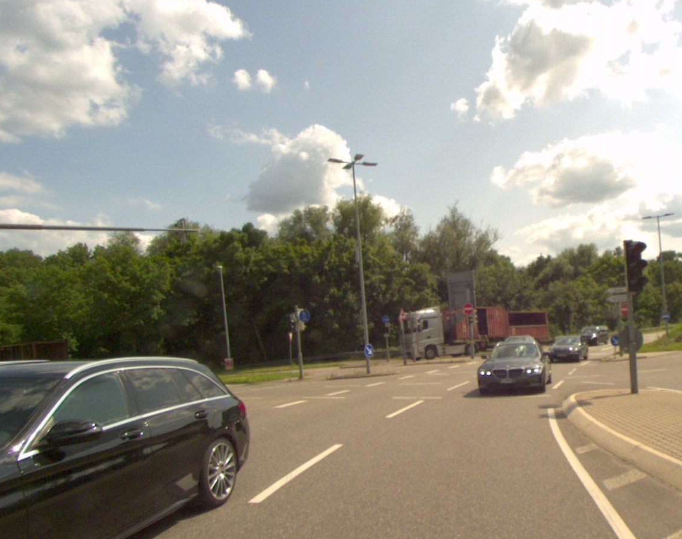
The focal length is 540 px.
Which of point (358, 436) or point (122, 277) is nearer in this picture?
point (358, 436)

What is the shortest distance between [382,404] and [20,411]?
35.7 feet

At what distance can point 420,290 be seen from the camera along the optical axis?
54.1 meters

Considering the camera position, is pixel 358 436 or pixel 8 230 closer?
pixel 358 436

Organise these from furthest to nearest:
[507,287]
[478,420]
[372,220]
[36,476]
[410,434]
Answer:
[372,220] → [507,287] → [478,420] → [410,434] → [36,476]

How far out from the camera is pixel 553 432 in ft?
28.3

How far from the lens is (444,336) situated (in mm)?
40220

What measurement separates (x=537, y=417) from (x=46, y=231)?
15.4m

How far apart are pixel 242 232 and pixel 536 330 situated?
28.6 meters

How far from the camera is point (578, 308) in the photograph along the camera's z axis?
234ft

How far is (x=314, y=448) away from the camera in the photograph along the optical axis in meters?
8.65

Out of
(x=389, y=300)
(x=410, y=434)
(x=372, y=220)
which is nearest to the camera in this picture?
(x=410, y=434)

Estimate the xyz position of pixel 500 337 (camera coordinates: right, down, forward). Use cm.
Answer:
(1396, 577, 4528)

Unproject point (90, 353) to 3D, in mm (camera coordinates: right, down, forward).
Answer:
(-25186, 9205, 63910)

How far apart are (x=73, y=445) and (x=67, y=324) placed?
55.7 meters

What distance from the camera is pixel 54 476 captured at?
3.57 m

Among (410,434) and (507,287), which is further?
(507,287)

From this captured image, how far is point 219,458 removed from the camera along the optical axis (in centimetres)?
545

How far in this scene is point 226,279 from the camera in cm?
4947

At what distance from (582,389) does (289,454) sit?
33.4 ft

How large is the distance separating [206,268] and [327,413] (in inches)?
1505

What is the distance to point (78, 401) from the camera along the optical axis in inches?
167

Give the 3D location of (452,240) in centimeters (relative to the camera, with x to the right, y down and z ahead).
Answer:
(1429, -374, 6772)
